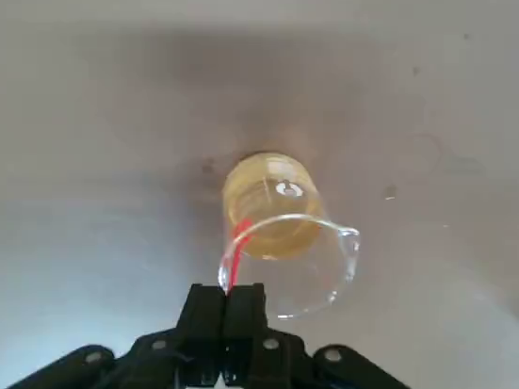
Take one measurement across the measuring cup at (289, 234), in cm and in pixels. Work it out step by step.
Real size ≈ 11.0 cm
Endpoints: (286, 318), (293, 158)
Size in the image = √((293 − 286)² + (318 − 158)²) = 160 px
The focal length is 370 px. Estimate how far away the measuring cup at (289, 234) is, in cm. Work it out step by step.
Distance = focal length × real size / size in the image = 370 × 11.0 / 160 = 25.4 cm
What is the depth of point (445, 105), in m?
0.265
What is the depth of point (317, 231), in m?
0.253
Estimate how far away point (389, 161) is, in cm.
28.4
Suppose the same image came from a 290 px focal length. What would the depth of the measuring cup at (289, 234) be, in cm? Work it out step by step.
Distance = focal length × real size / size in the image = 290 × 11.0 / 160 = 19.9 cm
